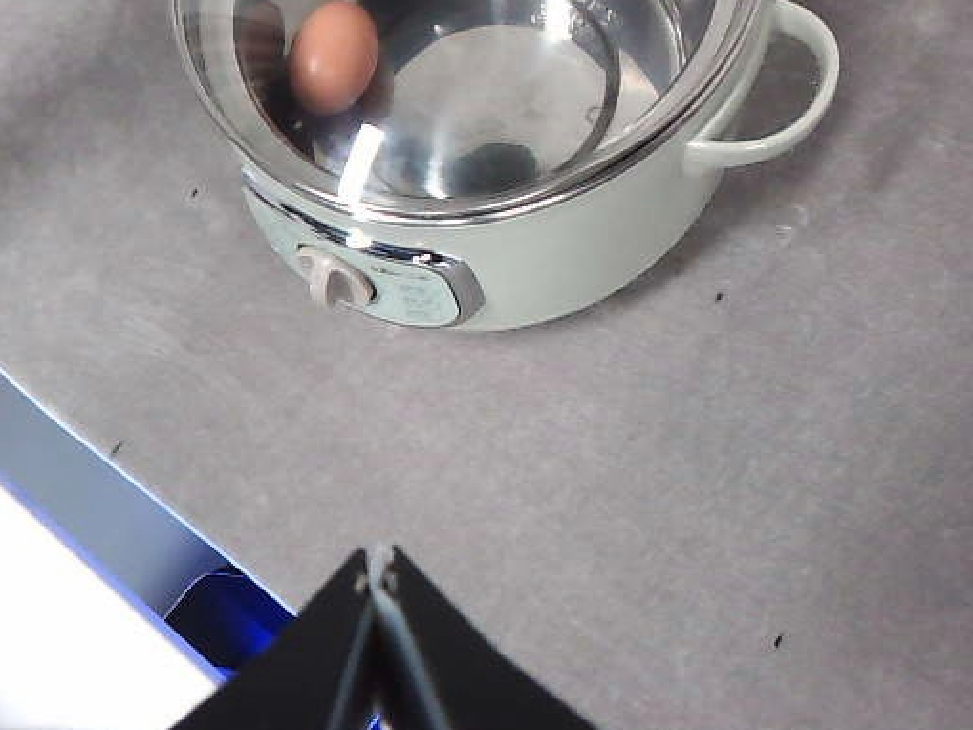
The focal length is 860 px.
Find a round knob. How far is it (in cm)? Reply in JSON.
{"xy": [335, 281], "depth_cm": 38.0}
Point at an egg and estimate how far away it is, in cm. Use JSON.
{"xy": [335, 52], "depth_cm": 42.8}
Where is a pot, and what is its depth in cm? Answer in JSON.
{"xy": [530, 148], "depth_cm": 43.1}
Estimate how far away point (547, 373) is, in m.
0.443
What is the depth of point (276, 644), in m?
0.096
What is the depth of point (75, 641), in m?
0.450
